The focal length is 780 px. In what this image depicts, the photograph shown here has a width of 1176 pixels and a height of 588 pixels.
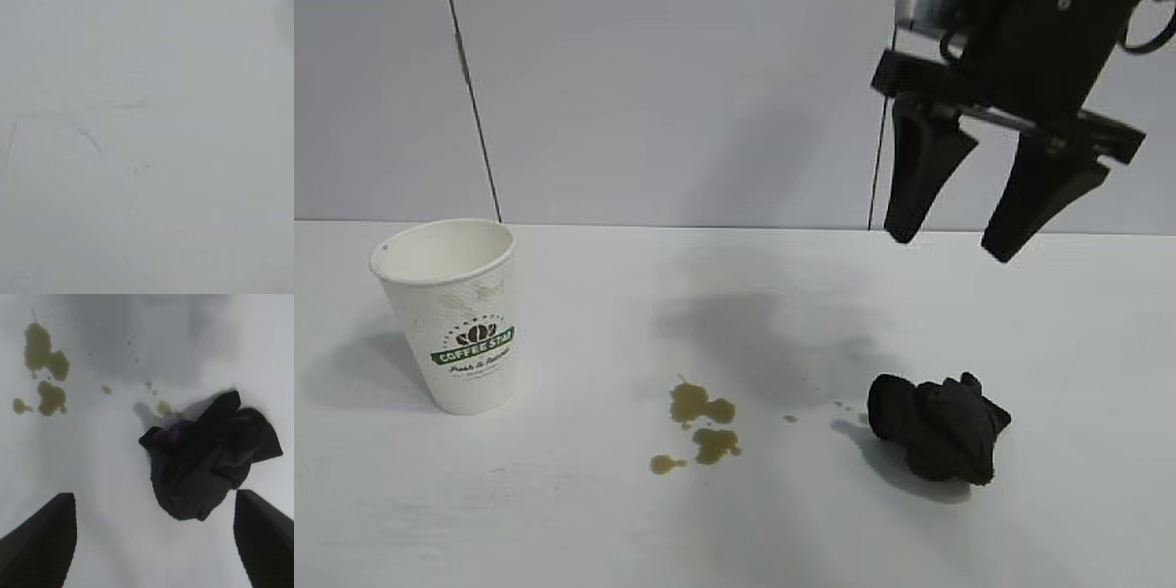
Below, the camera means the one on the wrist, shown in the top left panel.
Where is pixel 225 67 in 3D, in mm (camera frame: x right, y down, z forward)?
(45, -46, 447)

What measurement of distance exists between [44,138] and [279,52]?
14.1 cm

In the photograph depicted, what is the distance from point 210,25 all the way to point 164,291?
0.570 feet

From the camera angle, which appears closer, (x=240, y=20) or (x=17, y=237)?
(x=17, y=237)

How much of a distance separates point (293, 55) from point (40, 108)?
5.74 inches

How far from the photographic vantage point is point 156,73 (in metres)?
0.451

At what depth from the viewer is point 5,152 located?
432mm

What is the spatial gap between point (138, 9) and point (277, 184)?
0.150 m

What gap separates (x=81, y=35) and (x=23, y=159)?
0.091 meters

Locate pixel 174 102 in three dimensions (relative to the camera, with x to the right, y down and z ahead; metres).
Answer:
(0.016, -0.025, 0.437)

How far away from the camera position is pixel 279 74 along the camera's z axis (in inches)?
17.31

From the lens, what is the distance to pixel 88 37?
47.4 cm

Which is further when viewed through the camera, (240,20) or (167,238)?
(240,20)

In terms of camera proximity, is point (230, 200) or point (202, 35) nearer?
point (230, 200)

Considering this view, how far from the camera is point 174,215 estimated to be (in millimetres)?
395

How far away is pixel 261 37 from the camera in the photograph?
1.502 ft

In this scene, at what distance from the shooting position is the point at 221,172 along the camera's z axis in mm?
406

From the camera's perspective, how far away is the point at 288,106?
1.397ft

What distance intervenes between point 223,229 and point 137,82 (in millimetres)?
108

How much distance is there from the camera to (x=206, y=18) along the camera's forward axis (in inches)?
18.54

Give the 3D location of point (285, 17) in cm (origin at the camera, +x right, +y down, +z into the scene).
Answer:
(8.3, -7.8, 46.5)
